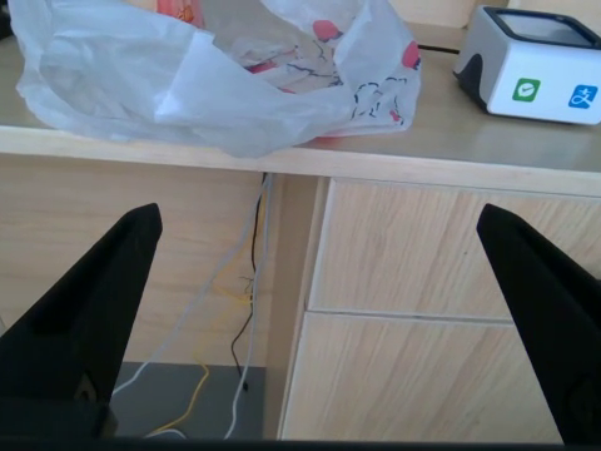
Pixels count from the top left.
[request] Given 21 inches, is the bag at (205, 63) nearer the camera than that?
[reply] Yes
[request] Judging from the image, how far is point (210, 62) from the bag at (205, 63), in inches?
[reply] 0.1
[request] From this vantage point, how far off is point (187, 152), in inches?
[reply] 10.4
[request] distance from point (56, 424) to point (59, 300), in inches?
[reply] 1.3
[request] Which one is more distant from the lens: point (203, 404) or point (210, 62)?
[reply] point (203, 404)
